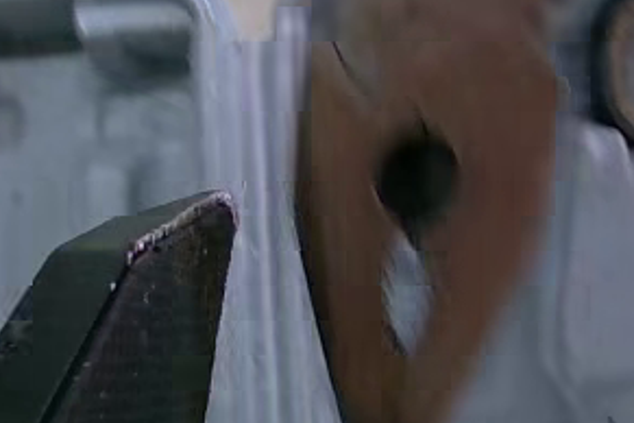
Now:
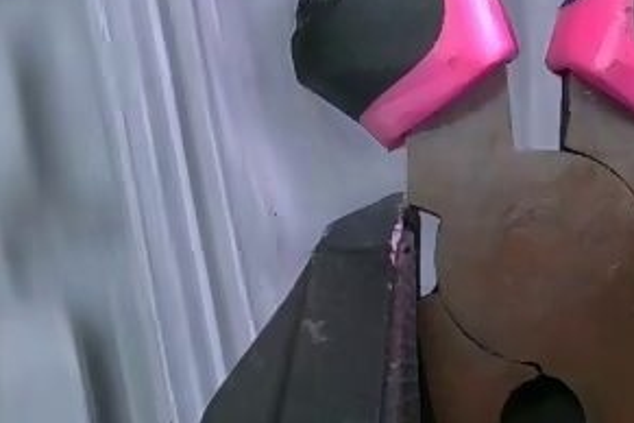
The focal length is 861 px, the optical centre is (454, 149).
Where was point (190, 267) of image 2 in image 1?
[261, 375]
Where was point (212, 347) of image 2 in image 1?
out of view
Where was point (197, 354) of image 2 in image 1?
out of view
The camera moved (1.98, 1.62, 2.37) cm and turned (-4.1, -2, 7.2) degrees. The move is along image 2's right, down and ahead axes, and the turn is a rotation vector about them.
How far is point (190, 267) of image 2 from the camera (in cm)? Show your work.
Match in image 1: (261, 375)
Lens distortion: small
Without the rotation = (261, 375) rotated by (4.1, 2, -7.2) degrees = (320, 329)
Parallax in x = 320 - 190 = 130 px
Pixels from centre = 320 - 454 = -134 px
Depth = (focal length × move right - pixels from centre × move ahead) / parallax = (861 × 1.98 - (-134) × 2.37) / 130 = (1704.78 - (-317.58)) / 130 = 2022.36 / 130 = 15.6 cm
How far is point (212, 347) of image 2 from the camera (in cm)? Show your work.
Match in image 1: out of view, so can't triangulate
Depth by eye ≈ 15.2 cm
